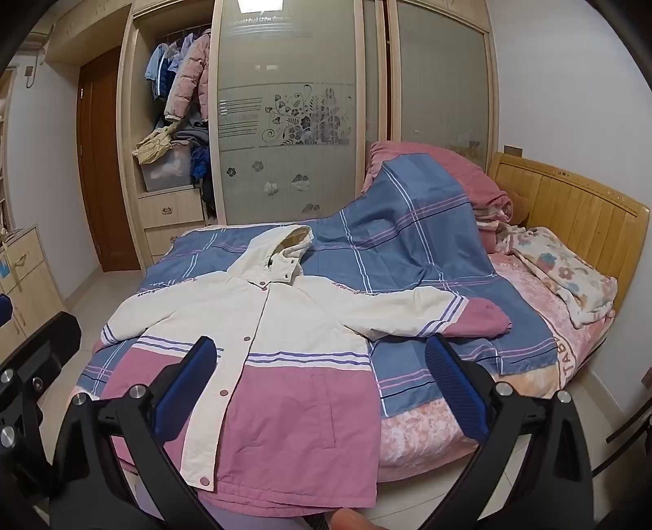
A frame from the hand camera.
From the viewpoint of this photo, the surface at 430,189 is 86 cm away.
The surface at 166,115 sits 98 cm from the camera.
The photo places the surface at 303,209 at a depth of 140 cm.
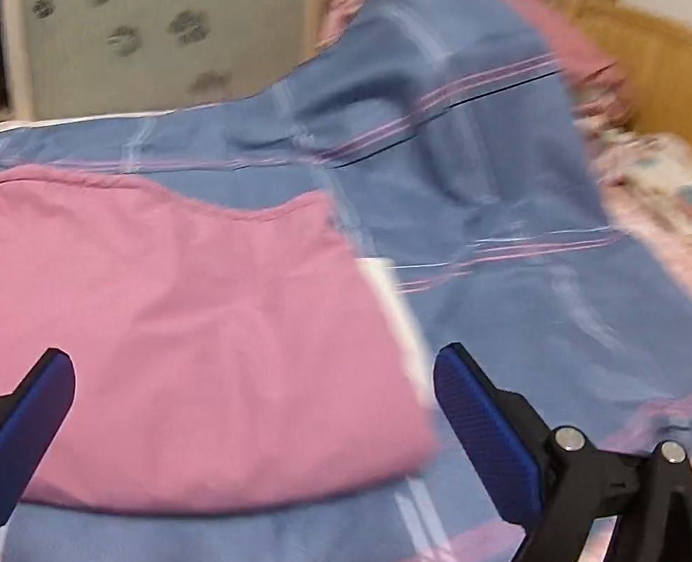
From the viewpoint of this photo, the surface at 286,42 is 101 cm away.
The surface at 200,152 sits 69 cm from the camera.
The photo places the surface at 607,279 at a depth of 56 cm.
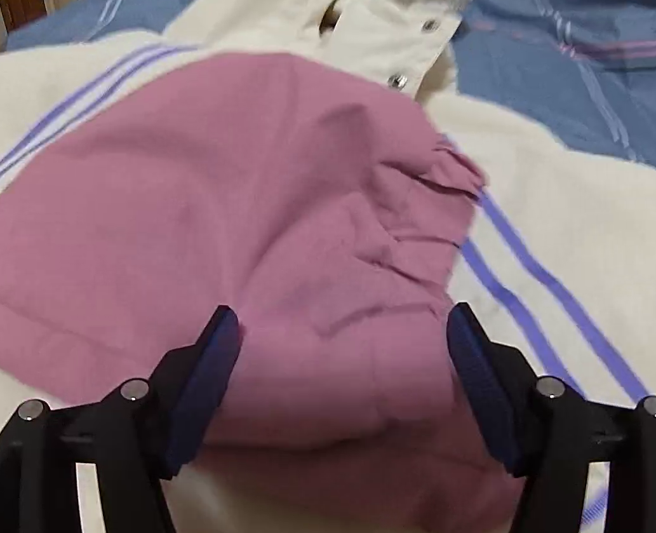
From the viewpoint of this photo, the surface at 374,310 is 13 cm away.
The surface at 183,223 sits 14 cm from the camera.
The photo places the surface at 503,89 at a depth of 33 cm.
